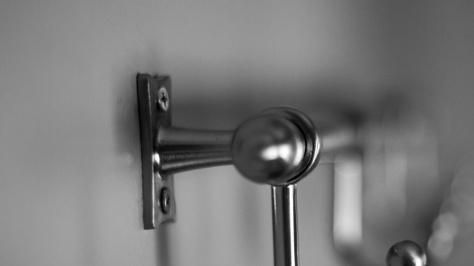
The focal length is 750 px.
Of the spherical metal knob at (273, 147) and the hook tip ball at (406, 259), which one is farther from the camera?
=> the hook tip ball
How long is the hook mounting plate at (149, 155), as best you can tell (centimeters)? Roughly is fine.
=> approx. 5 centimeters
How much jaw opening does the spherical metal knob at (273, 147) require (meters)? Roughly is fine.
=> approx. 0.02 meters
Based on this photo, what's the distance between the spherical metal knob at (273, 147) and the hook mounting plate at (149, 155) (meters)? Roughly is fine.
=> approx. 0.04 meters
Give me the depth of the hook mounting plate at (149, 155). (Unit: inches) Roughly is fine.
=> approx. 9 inches
